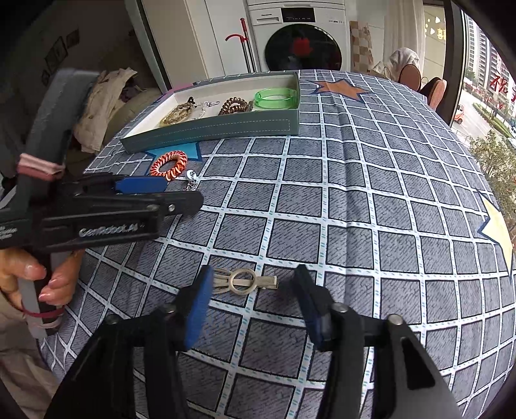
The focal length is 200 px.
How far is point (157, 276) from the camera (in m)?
0.145
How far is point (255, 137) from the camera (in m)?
0.233
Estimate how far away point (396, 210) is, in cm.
14.1
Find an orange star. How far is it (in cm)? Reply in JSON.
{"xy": [342, 88], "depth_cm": 31.6}
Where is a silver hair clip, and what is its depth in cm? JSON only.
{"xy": [224, 279], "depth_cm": 13.6}
